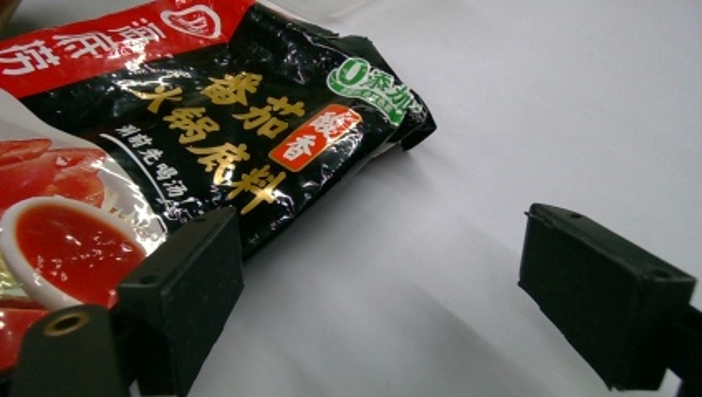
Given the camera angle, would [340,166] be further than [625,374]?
Yes

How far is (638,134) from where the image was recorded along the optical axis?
18.4cm

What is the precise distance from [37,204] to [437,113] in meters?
0.161

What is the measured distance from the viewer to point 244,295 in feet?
0.392

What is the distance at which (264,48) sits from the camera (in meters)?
0.161

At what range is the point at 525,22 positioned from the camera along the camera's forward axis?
0.805 feet

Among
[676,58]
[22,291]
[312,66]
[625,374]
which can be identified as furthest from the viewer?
[676,58]

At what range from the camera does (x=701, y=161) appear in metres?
0.175

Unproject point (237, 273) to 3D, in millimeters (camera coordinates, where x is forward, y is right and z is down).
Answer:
(86, -27, 18)

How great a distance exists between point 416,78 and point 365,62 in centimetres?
6.1

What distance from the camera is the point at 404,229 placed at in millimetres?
139

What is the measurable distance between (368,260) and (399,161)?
0.168 feet

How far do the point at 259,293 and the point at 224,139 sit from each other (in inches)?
2.20

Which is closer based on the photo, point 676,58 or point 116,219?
point 116,219

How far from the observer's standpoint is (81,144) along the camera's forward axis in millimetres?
113

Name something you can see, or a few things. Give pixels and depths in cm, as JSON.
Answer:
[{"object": "packet", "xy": [206, 108], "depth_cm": 13.8}]

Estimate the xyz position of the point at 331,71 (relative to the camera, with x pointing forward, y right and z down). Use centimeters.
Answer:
(14.6, -0.8, -5.2)

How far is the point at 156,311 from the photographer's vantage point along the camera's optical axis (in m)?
0.058
